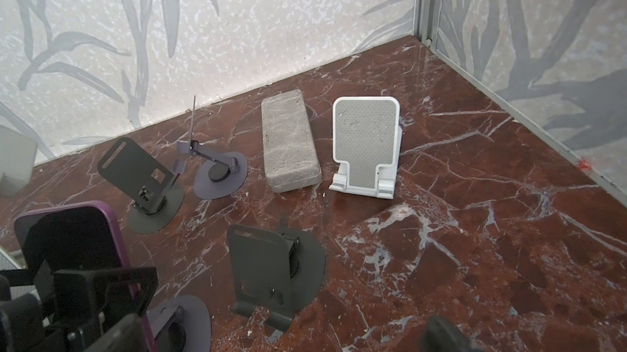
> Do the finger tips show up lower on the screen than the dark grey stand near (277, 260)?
yes
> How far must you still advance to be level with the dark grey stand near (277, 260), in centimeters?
roughly 11.1 cm
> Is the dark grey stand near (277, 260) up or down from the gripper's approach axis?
down
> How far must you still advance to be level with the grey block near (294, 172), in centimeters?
roughly 23.4 cm
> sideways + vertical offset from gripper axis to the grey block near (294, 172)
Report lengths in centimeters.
right by 1.3 cm and down by 6.4 cm
